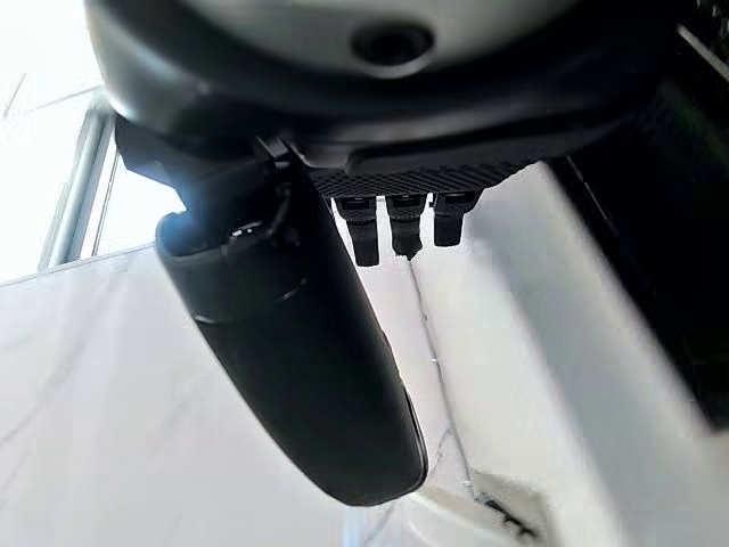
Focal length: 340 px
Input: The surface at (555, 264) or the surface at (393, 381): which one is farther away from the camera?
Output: the surface at (555, 264)
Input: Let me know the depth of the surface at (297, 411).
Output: 2.9 in
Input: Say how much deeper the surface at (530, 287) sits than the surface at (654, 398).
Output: 3.0 in
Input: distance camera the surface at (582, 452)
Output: 7.4 in
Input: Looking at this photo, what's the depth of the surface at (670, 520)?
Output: 4.7 in
